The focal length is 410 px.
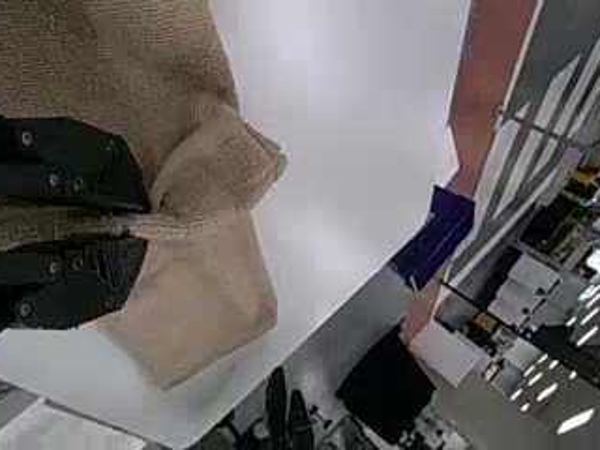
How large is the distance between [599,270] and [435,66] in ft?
32.566

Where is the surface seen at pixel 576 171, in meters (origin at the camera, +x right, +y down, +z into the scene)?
(5.049, -0.979, 7.542)

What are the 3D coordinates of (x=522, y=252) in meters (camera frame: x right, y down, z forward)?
(4.301, 0.527, 7.993)

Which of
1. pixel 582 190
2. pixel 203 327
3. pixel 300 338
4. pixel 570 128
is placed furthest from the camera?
pixel 582 190

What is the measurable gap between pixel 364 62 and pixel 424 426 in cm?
663.8

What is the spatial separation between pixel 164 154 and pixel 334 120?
0.621 feet

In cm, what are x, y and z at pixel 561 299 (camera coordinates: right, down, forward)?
(509.9, 144.7, 805.9)

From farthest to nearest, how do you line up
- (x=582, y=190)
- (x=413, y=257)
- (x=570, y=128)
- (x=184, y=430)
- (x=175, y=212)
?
(x=582, y=190) > (x=570, y=128) > (x=413, y=257) > (x=184, y=430) > (x=175, y=212)

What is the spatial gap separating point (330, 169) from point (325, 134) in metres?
0.055

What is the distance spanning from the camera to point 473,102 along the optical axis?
10.010ft

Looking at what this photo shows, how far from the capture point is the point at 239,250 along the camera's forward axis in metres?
0.405

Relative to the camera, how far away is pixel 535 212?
7983mm

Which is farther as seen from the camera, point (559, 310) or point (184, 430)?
point (559, 310)

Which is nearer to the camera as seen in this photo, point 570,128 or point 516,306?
point 570,128

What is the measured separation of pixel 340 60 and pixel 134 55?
194 mm

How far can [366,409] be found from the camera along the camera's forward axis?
15.584ft

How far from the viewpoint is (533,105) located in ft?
13.044

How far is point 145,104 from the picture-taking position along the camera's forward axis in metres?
0.266

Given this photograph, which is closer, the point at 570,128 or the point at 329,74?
the point at 329,74

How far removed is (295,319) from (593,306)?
9904 mm

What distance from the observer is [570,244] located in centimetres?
812.5

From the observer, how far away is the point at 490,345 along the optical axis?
7.511 metres

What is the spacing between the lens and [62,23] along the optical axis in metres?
0.208
